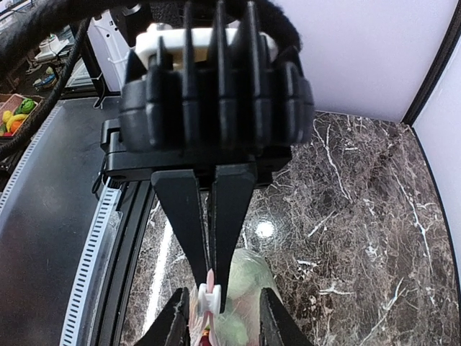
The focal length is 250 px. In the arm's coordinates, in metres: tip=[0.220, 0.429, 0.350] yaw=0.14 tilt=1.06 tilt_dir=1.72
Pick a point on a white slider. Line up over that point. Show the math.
White slider: at (209, 297)
Spot straight below the gripper: (225, 302)
Error right in the image ≈ -0.008 m
Error up in the image ≈ 0.002 m
Image right, in the arm's axes = (cos(yaw), sin(yaw)) = (cos(0.14), sin(0.14)) = (0.990, 0.140)
Image up, in the arm's axes = (-sin(yaw), cos(yaw)) = (-0.140, 0.990)
Move = error right × image right + error up × image up = -0.008 × (0.990, 0.140) + 0.002 × (-0.140, 0.990) = (-0.008, 0.001) m
Goal = tip + move = (0.220, 0.429) + (-0.008, 0.001) = (0.212, 0.430) m
Length of the move = √((-0.008)² + 0.001²) = 0.008 m
Lined up already (within 0.02 m)? 0.008 < 0.02, so yes
